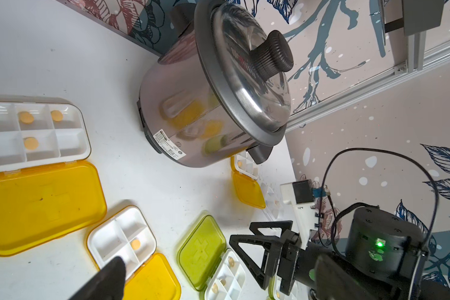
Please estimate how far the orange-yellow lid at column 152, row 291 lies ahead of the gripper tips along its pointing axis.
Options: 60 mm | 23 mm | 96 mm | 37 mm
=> 96 mm
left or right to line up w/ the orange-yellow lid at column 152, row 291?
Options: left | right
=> left
